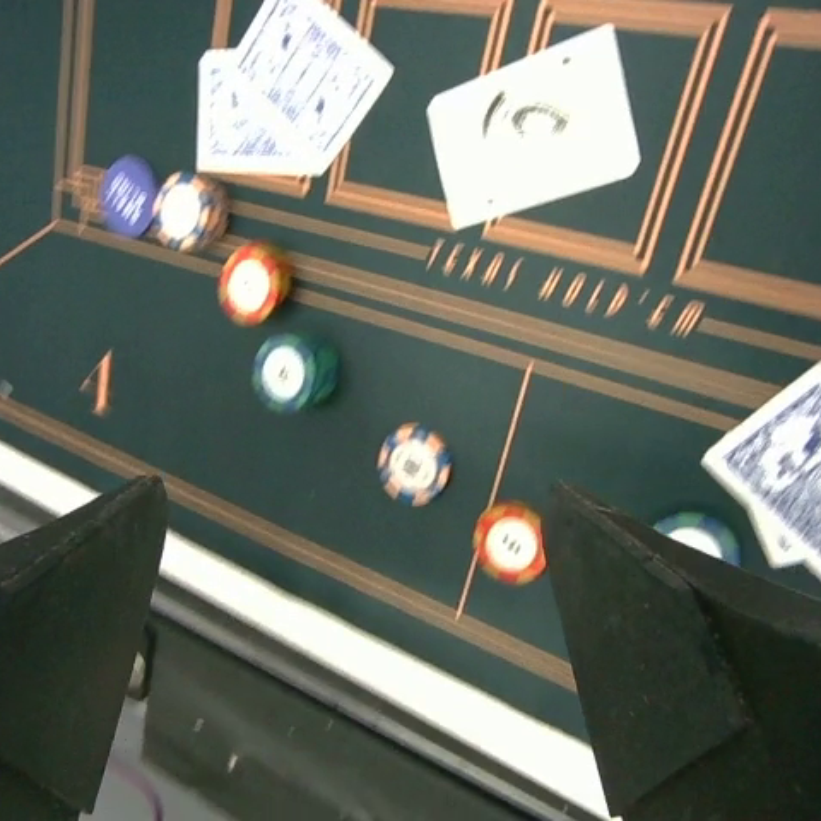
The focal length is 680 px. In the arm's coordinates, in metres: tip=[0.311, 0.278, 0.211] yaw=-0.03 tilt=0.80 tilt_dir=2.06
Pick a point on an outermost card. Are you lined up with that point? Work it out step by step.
Outermost card: at (243, 137)
Going straight down, the gripper lands at: (550, 373)
Error right in the picture ≈ -0.181 m
Error up in the picture ≈ 0.125 m
Picture right, in the arm's axes = (cos(yaw), sin(yaw)) = (cos(-0.03), sin(-0.03)) = (1.000, -0.030)
Picture up, in the arm's axes = (-sin(yaw), cos(yaw)) = (0.030, 1.000)
Move = error right × picture right + error up × picture up = -0.181 × (1.000, -0.030) + 0.125 × (0.030, 1.000) = (-0.177, 0.130) m
Goal = tip + move = (0.311, 0.278) + (-0.177, 0.130) = (0.134, 0.408) m
Distance to move = √((-0.177)² + 0.130²) = 0.220 m
Lined up (within 0.02 m)? 0.220 ≥ 0.02, so no
